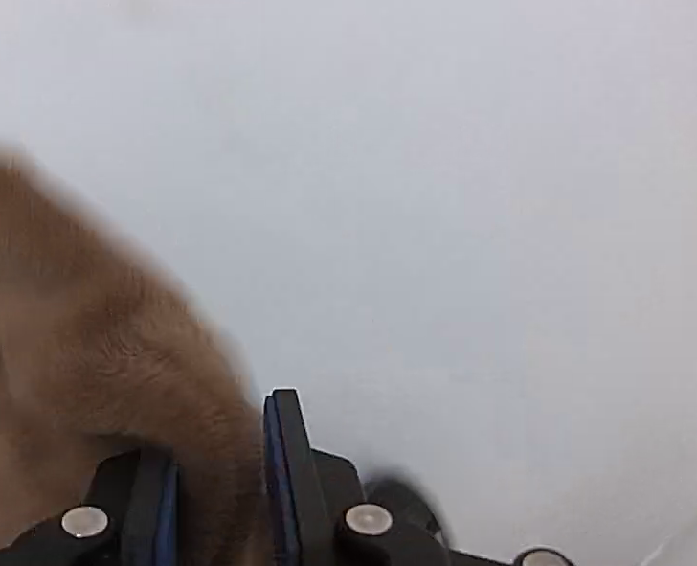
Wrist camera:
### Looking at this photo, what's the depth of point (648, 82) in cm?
~91.4 cm

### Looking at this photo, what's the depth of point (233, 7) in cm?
~61.1 cm

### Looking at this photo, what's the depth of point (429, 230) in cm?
~90.0 cm

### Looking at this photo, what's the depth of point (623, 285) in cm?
~118.6 cm

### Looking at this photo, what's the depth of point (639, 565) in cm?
~274.9 cm

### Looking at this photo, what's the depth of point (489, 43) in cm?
~75.9 cm

